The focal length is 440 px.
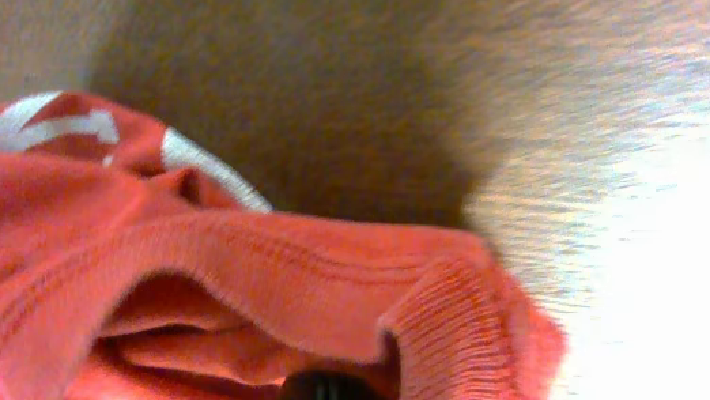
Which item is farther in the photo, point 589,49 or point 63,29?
point 63,29

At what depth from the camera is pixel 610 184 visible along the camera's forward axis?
3.31 inches

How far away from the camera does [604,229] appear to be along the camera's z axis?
8.8 cm

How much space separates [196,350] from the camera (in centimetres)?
9.2

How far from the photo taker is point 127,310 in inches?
3.44

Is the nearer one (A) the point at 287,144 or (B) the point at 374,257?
(B) the point at 374,257

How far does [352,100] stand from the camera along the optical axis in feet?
0.307

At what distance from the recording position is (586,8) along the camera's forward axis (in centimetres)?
7.3

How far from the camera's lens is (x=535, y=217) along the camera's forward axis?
3.61 inches

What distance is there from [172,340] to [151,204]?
3.0 cm

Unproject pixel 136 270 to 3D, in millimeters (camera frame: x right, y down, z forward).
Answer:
(-42, 13, 82)

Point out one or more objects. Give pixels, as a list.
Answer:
- shirt (166,278)

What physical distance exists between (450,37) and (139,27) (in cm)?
7.4

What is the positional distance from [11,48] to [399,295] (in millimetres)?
131

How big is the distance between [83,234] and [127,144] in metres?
0.025

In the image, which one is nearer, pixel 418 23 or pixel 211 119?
pixel 418 23

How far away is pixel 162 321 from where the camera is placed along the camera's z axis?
0.291 feet

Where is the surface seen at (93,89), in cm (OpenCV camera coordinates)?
(-7.3, -3.1, 11.8)
